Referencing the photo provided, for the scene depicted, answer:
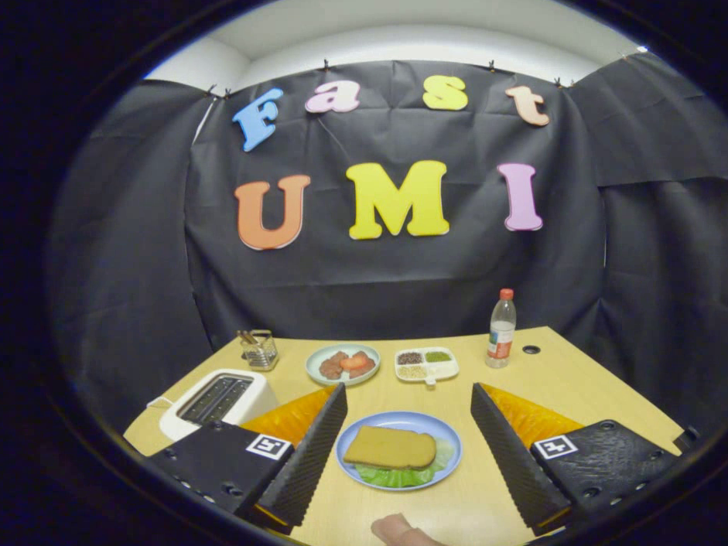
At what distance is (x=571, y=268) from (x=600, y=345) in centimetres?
43.5

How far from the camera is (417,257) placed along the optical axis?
85.8 centimetres

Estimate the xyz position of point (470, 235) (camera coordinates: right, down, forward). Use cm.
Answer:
(36.9, -15.5, 80.9)

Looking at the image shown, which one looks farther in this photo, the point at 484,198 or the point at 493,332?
the point at 484,198

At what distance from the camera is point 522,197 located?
0.735 m

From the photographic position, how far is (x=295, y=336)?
93.4 centimetres

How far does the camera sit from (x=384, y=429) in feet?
1.105

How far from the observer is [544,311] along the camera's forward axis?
0.795 meters

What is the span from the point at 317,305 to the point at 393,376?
0.444 m

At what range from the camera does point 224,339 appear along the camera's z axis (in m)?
0.960

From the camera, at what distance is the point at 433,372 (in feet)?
1.781

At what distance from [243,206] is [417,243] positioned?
0.713 m

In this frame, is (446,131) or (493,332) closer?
(493,332)

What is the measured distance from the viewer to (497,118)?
0.694 metres

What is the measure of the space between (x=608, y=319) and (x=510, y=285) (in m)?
0.502

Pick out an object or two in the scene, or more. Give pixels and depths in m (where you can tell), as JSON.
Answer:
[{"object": "bread slice", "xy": [391, 447], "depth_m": 0.288}, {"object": "leafy greens", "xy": [401, 477]}]

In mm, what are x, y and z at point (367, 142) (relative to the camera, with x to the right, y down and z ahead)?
(-14, -554, 810)
